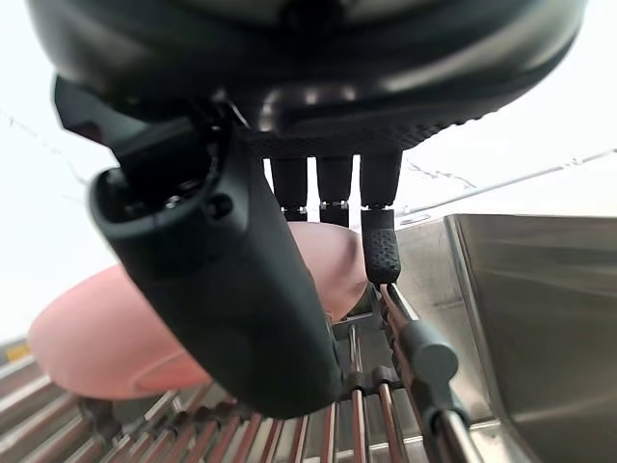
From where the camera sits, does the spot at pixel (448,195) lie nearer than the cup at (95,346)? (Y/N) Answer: N.
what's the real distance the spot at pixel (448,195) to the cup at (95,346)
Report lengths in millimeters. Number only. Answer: 395
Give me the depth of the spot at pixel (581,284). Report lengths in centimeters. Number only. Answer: 12.6
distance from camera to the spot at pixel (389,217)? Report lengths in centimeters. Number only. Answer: 13.6
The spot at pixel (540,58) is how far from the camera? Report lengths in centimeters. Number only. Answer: 4.8
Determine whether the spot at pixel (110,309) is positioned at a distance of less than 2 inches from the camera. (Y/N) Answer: N.
